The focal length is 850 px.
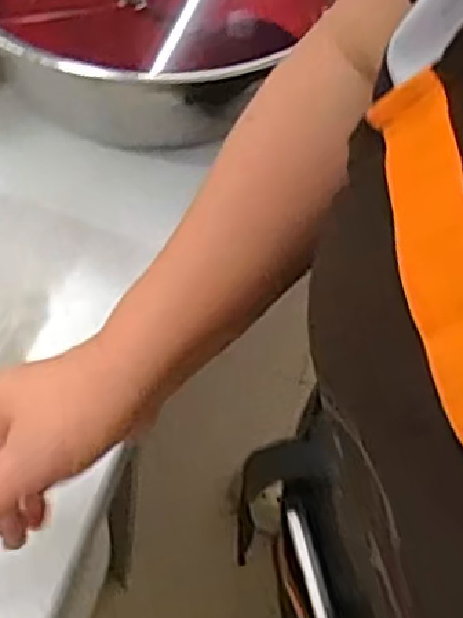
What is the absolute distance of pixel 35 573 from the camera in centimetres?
52.2

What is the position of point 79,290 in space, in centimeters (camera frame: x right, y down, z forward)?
(-11.7, -1.5, 64.7)

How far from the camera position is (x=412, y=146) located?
0.279m

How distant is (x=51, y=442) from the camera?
0.397m

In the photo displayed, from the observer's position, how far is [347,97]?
0.390 meters

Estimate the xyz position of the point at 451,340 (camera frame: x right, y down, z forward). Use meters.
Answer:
(0.064, 0.008, 0.256)

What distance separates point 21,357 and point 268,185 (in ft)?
0.915

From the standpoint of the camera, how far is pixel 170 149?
26.90 inches

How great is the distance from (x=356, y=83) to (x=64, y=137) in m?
0.335

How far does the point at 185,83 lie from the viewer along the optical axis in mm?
557

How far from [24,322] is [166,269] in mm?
219

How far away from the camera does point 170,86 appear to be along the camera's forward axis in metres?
0.557

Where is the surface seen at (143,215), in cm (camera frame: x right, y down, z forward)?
(-7.0, -7.4, 66.9)

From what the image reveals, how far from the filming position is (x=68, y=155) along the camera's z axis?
65.6cm

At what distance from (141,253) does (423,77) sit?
414 mm

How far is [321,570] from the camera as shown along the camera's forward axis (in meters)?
0.483

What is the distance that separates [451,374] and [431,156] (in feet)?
0.222
